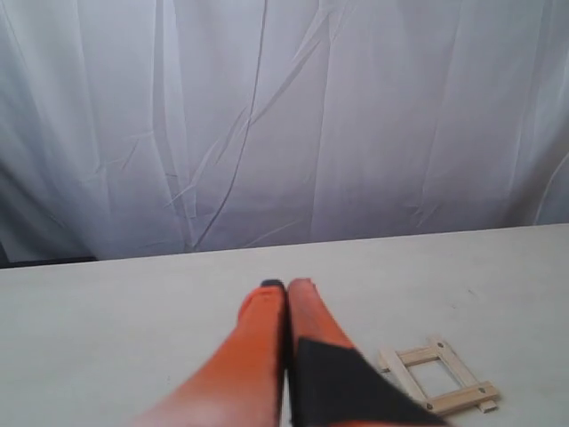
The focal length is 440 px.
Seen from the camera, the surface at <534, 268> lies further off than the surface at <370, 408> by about 72.4 centimetres.
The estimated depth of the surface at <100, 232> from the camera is 84.9 centimetres.
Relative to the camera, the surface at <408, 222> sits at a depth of 99.6 centimetres.
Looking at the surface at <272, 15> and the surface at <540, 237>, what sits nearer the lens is the surface at <272, 15>.
